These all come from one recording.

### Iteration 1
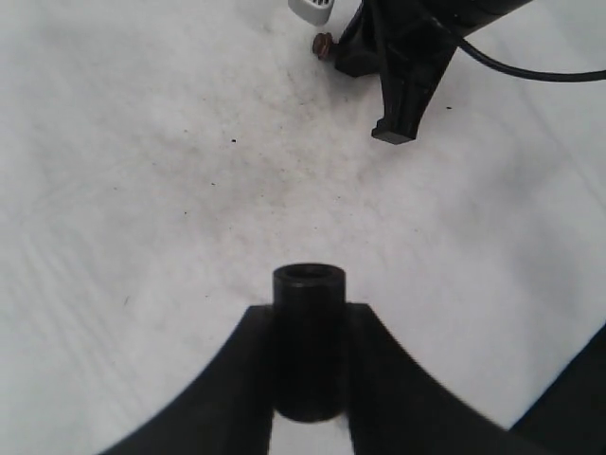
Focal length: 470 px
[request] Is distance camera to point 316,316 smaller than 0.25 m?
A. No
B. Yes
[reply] B. Yes
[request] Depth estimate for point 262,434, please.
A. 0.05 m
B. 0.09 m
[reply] B. 0.09 m
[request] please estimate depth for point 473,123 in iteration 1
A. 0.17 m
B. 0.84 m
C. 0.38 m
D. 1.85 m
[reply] C. 0.38 m

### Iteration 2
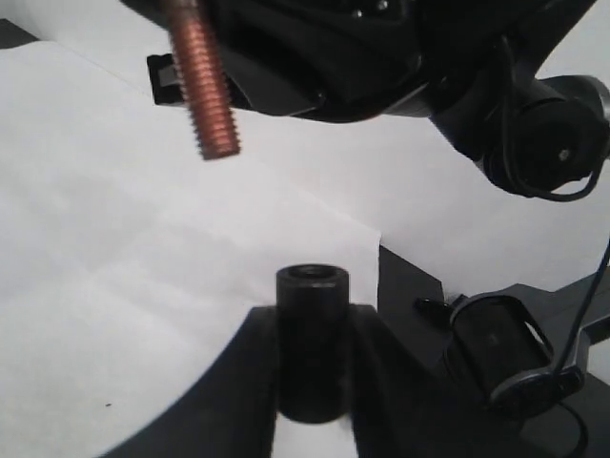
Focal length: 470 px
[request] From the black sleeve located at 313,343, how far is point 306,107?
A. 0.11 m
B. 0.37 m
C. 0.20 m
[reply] A. 0.11 m
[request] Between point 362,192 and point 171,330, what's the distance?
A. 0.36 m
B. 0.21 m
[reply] A. 0.36 m
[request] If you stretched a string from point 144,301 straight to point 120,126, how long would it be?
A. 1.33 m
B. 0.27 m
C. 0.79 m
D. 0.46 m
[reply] B. 0.27 m
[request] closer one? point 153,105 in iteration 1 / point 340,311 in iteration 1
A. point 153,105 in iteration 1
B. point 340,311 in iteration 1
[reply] B. point 340,311 in iteration 1

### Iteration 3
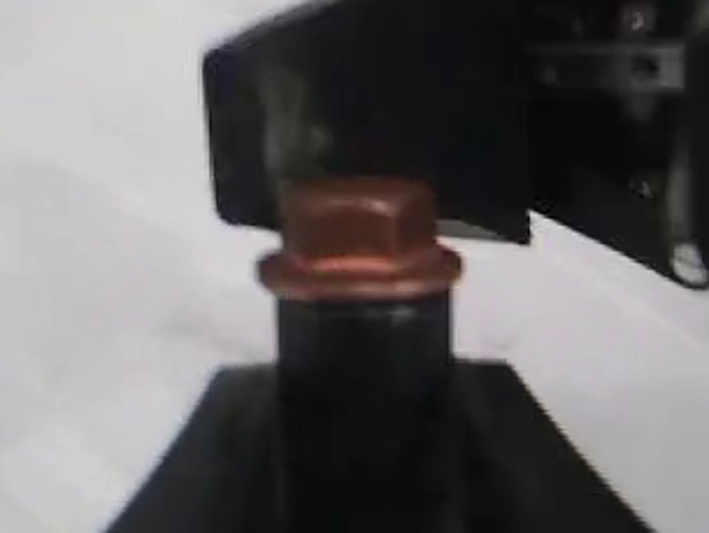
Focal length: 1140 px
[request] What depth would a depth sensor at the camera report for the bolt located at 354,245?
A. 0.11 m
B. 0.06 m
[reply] A. 0.11 m

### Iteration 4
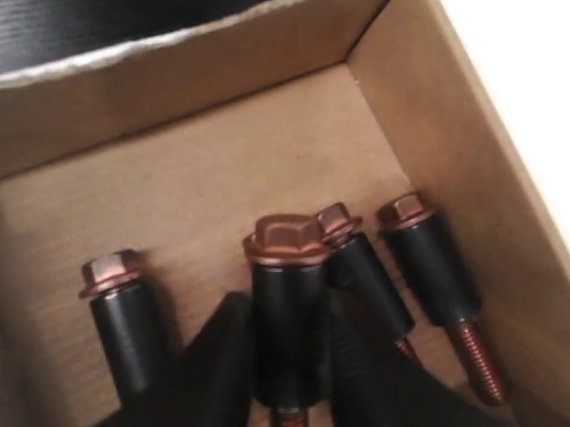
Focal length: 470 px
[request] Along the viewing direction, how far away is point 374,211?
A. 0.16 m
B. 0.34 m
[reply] A. 0.16 m
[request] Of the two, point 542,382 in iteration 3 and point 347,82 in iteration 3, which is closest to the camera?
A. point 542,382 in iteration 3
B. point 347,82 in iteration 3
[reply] B. point 347,82 in iteration 3
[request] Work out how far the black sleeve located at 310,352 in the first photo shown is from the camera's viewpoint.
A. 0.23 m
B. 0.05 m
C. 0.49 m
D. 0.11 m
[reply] D. 0.11 m
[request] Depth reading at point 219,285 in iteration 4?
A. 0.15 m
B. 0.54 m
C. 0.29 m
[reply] A. 0.15 m
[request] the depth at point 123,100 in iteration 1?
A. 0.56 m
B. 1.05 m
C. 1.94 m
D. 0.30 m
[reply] D. 0.30 m
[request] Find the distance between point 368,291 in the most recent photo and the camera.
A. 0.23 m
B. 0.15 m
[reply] B. 0.15 m
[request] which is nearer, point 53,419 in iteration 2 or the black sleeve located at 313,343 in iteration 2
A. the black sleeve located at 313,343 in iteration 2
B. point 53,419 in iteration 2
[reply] A. the black sleeve located at 313,343 in iteration 2
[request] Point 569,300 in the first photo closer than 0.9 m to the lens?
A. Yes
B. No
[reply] A. Yes
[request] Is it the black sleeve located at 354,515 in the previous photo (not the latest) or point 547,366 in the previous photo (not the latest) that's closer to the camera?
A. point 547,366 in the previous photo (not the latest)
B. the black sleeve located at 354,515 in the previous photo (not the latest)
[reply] B. the black sleeve located at 354,515 in the previous photo (not the latest)
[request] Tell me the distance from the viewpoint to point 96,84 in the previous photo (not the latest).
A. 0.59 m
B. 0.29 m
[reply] A. 0.59 m
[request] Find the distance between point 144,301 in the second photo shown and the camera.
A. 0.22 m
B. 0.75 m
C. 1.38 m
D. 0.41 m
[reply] D. 0.41 m
